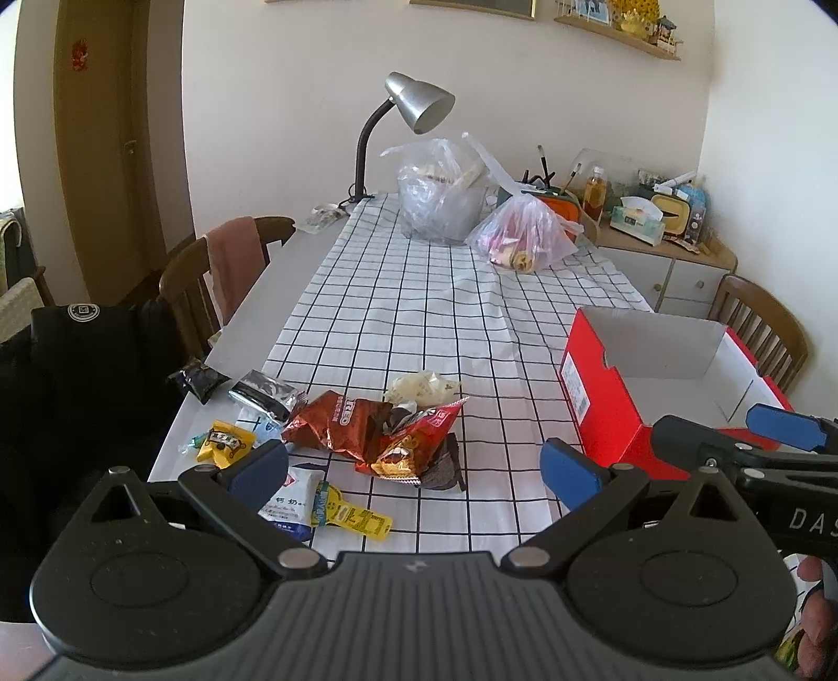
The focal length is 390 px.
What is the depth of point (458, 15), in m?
0.851
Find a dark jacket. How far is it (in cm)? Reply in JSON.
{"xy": [89, 355], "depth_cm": 54.6}
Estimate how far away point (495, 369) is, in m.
0.529
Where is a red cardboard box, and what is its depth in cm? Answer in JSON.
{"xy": [613, 414], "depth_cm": 35.6}
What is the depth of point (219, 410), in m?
0.431
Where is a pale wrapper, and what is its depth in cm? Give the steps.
Location: (425, 387)
Edges: (385, 395), (458, 385)
Apparent size = √((458 − 385)² + (395 − 385)²) = 74 px
Real size ≈ 8.2 cm
Distance = focal length × real size / apparent size = 390 × 8.2 / 74 = 43.2 cm
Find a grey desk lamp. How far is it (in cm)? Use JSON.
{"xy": [419, 101], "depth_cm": 78.2}
